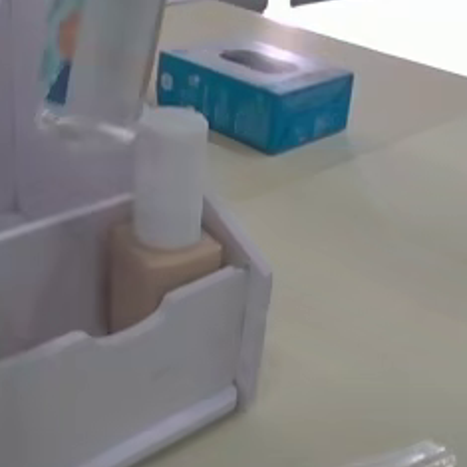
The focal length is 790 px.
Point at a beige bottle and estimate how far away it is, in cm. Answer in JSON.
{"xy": [161, 249], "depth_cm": 27.6}
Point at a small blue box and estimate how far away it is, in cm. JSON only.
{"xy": [267, 98], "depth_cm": 52.7}
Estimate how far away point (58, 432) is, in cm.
25.4
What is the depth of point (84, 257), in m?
0.26
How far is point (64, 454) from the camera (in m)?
0.26
